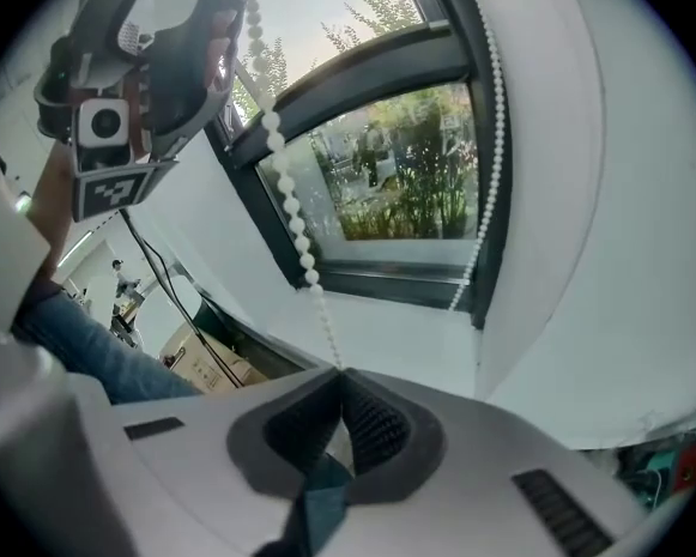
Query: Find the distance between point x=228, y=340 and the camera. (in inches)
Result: 47.2 inches
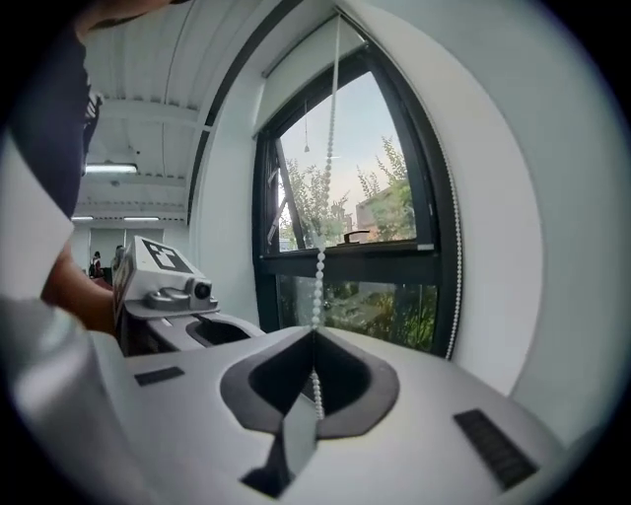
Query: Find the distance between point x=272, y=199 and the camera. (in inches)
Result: 30.8 inches
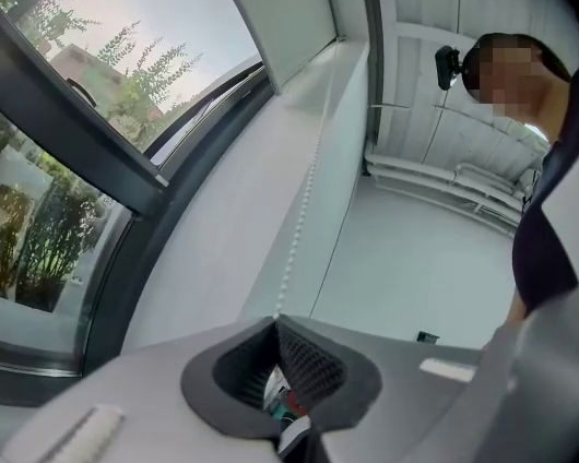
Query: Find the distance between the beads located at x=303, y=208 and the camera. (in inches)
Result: 10.6 inches
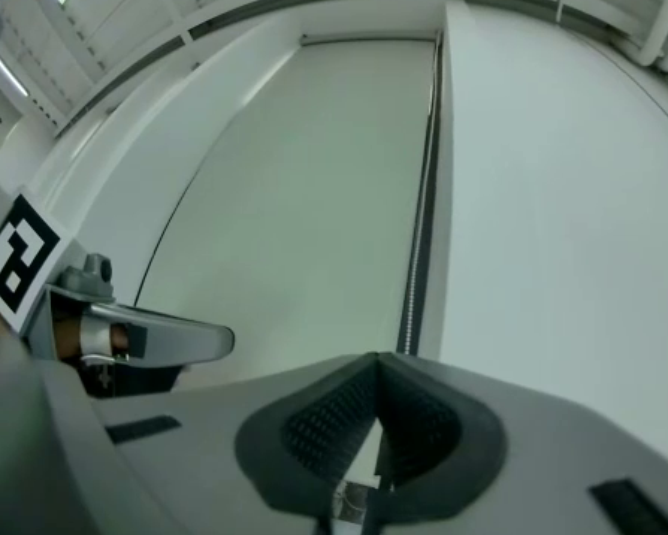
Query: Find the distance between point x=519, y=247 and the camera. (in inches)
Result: 6.5 inches
